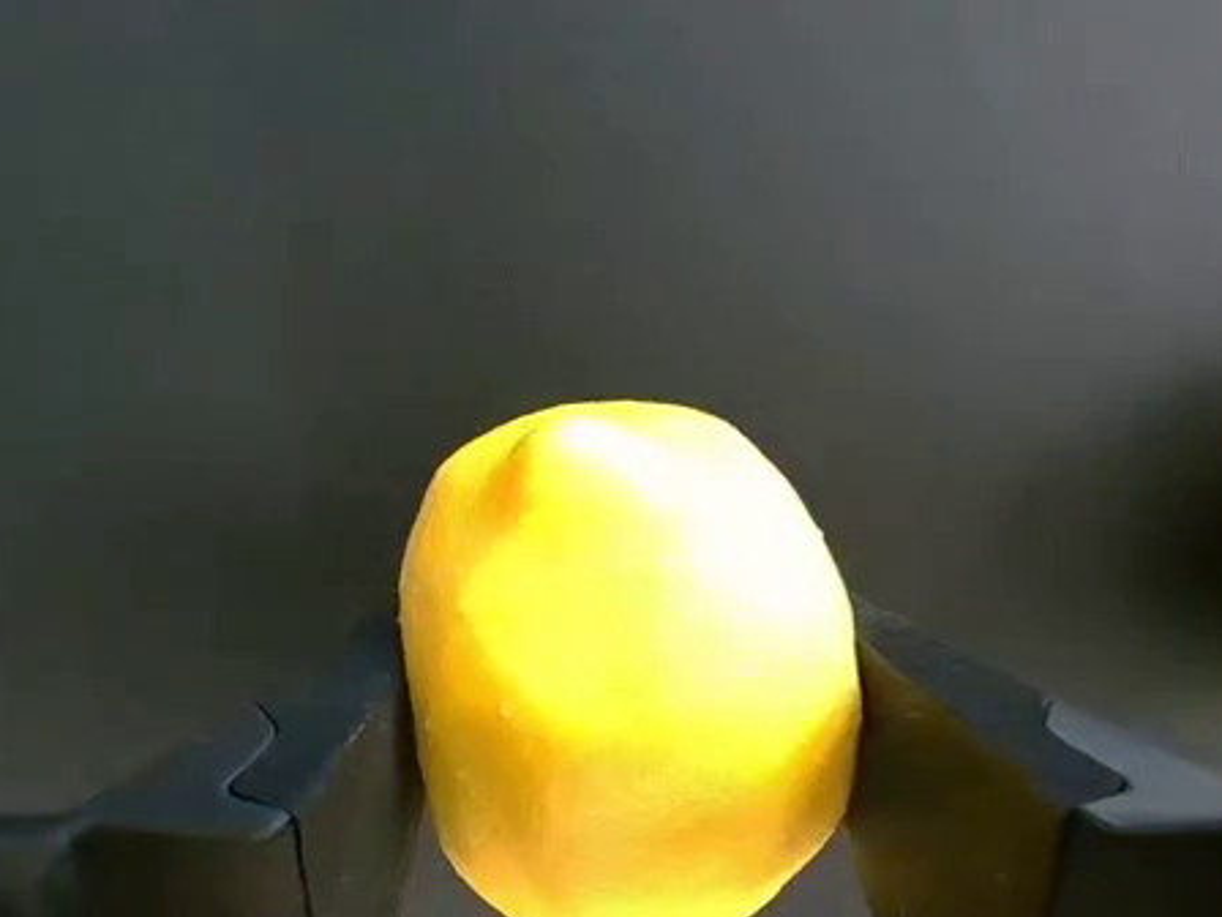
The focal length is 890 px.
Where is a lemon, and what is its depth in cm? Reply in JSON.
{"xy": [626, 612], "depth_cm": 7.5}
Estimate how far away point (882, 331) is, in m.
0.129
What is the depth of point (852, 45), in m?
0.126
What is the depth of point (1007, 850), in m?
0.066
